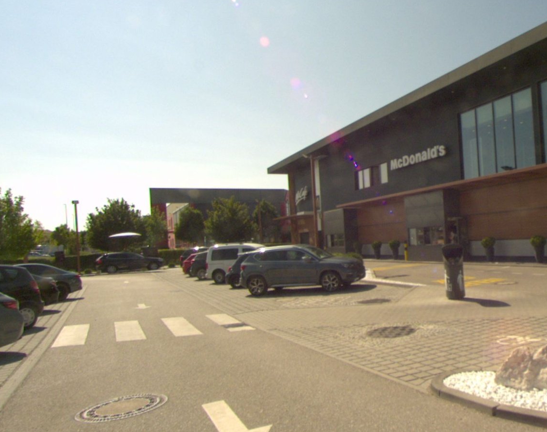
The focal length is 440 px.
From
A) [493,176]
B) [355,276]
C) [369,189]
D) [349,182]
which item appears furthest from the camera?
[349,182]

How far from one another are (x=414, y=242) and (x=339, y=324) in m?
16.5

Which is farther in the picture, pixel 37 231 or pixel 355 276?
pixel 37 231

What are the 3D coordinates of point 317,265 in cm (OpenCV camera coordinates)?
(152, 165, 1463)

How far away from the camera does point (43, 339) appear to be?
11.6 meters

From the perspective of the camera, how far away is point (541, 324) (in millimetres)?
6799

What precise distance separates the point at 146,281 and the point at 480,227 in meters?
19.4

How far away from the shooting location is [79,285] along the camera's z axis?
2007 centimetres

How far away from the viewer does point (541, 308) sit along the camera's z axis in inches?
320

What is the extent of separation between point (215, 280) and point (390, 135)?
14480 millimetres

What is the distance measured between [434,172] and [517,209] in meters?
6.63

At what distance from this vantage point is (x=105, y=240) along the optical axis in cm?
4517

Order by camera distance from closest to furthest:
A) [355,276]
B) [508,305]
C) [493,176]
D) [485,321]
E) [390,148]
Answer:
[485,321] → [508,305] → [355,276] → [493,176] → [390,148]

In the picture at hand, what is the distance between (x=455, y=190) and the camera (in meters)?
21.9

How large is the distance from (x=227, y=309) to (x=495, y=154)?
1378cm

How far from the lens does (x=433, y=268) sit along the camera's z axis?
65.8 feet

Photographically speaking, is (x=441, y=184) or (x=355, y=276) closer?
(x=355, y=276)

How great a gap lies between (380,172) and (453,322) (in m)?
24.3

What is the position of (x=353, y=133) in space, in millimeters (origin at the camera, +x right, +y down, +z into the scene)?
(5529, -5600, 29778)

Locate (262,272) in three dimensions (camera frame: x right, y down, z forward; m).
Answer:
(-0.19, 1.90, 15.48)

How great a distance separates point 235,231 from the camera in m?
48.3

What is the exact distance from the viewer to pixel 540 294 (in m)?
9.96
